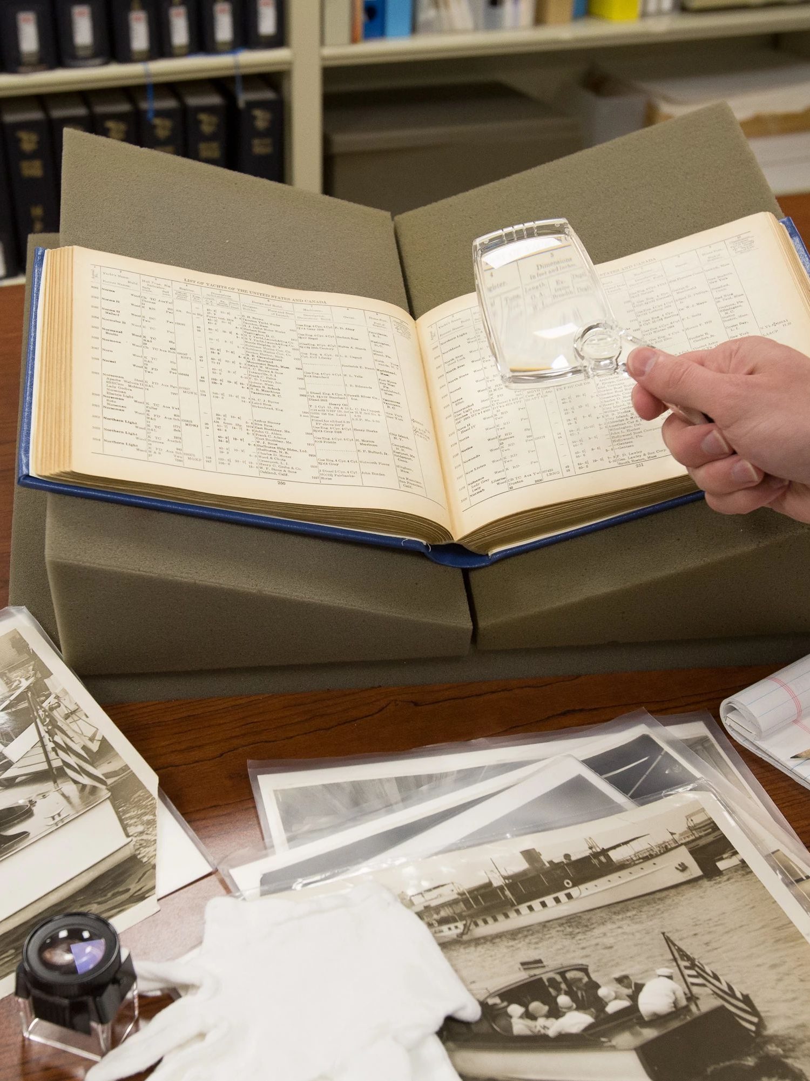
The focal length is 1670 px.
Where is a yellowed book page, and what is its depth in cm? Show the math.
Pixel: (248, 391)
Endpoints: (73, 343), (433, 440)
Size in pixels = sqrt((433 - 73)^2 + (440 - 343)^2) = 373 px
True size: about 19.8 cm
Depth = focal length * true size / size in pixels = 1670 * 19.8 / 373 = 88.6 cm
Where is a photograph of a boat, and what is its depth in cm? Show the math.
Pixel: (555, 887)
Endpoints: (421, 918), (726, 844)
Size in pixels = sqrt((726 - 421)^2 + (918 - 844)^2) = 314 px
True size: about 14.2 cm
Depth = focal length * true size / size in pixels = 1670 * 14.2 / 314 = 75.5 cm
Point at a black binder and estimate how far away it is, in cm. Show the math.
Pixel: (255, 129)
Endpoints: (247, 76), (265, 178)
Size in pixels = sqrt((265 - 247)^2 + (178 - 76)^2) = 104 px
True size: about 11.5 cm
Depth = focal length * true size / size in pixels = 1670 * 11.5 / 104 = 184.7 cm
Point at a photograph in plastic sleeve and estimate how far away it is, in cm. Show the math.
Pixel: (459, 762)
Endpoints: (255, 797), (727, 758)
Size in pixels = sqrt((727 - 255)^2 + (797 - 758)^2) = 474 px
True size: about 23.2 cm
Depth = focal length * true size / size in pixels = 1670 * 23.2 / 474 = 81.7 cm
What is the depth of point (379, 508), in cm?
85.3
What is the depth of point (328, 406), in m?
0.896
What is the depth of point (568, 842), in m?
0.774
